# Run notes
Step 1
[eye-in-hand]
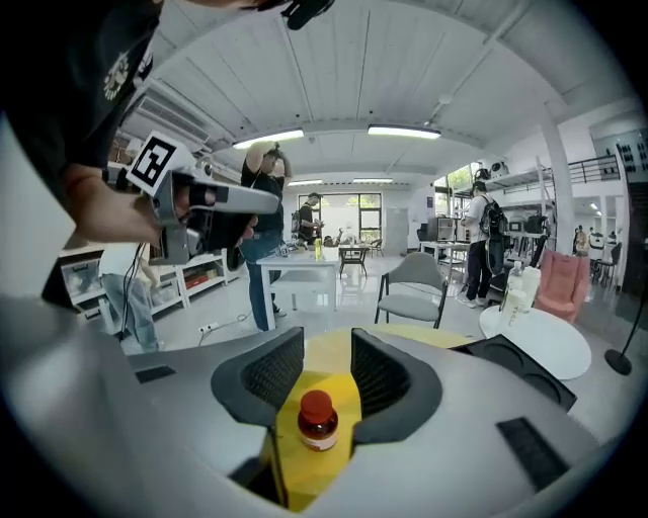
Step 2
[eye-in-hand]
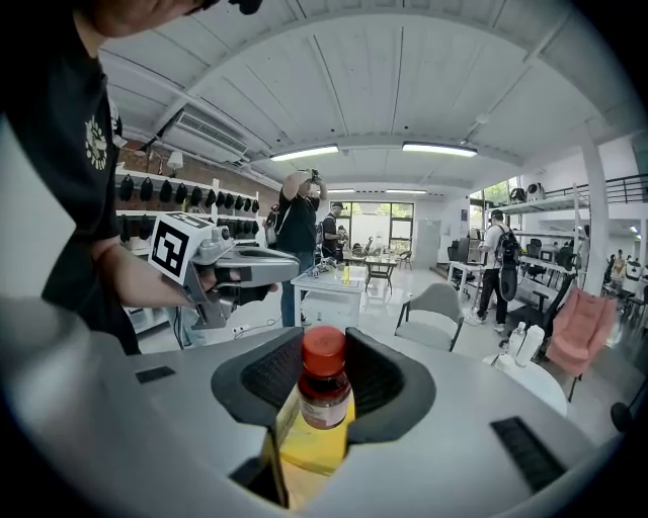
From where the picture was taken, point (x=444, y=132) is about 165 cm away.
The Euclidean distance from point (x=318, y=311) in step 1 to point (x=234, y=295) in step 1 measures 145 cm.
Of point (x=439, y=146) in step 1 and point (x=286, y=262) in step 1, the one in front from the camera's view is point (x=286, y=262) in step 1.
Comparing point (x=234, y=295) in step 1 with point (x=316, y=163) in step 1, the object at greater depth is point (x=316, y=163) in step 1.
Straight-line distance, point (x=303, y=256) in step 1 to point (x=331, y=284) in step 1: 35 cm.
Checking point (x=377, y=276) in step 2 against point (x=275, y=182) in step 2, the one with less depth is point (x=377, y=276) in step 2.
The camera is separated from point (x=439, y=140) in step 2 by 185 cm.
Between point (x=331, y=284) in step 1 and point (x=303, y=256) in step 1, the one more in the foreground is point (x=331, y=284) in step 1.
